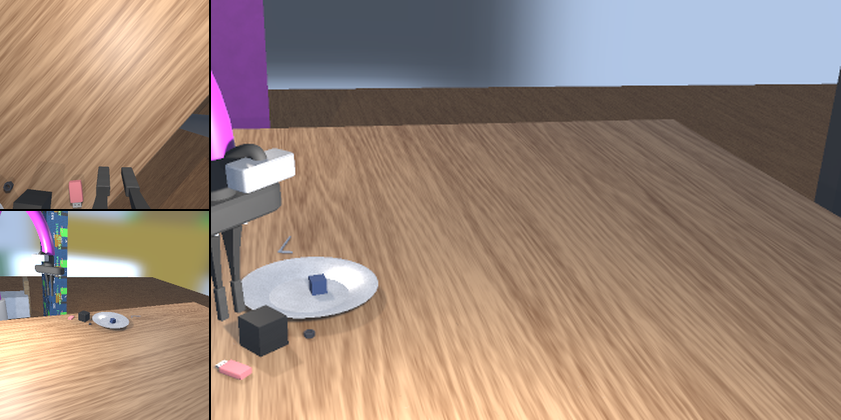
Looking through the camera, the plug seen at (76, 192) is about 27.9 centimetres away.
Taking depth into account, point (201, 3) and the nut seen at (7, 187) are 44.6 centimetres apart.
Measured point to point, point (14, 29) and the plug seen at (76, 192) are 29.5 centimetres apart.
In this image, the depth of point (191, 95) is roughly 28.2 centimetres.
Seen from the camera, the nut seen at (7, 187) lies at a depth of 29.1 centimetres.
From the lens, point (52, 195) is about 29.0 centimetres away.
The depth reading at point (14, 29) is 29.8 centimetres.
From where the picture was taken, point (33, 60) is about 29.5 centimetres away.
